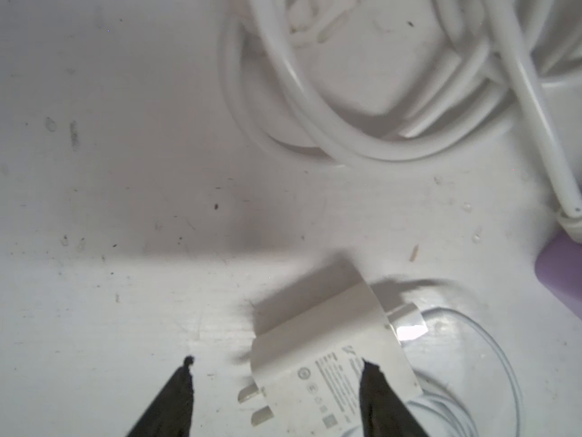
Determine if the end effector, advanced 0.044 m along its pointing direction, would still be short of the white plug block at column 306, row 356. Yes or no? no
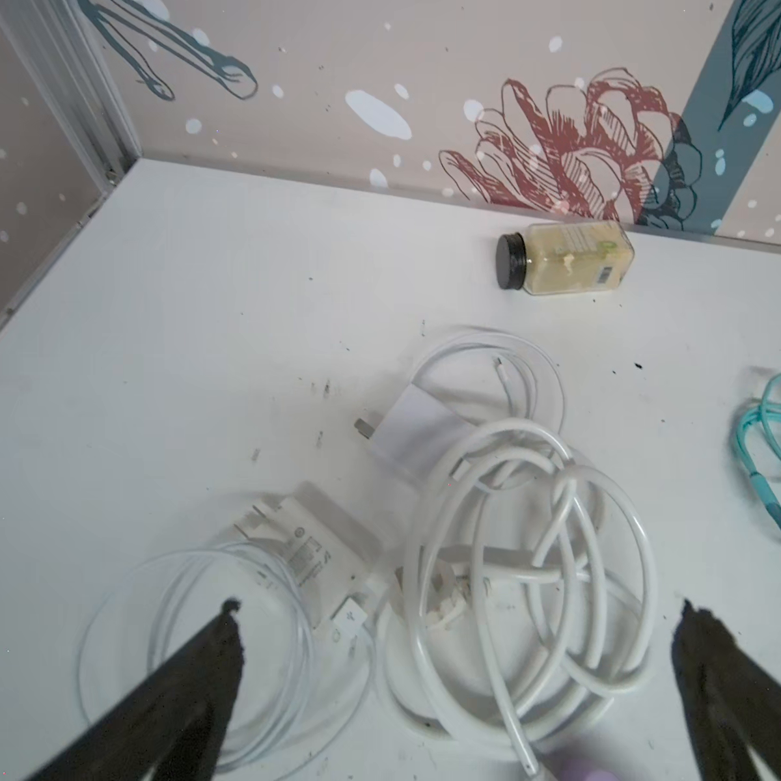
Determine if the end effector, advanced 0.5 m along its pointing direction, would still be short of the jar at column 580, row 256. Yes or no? no
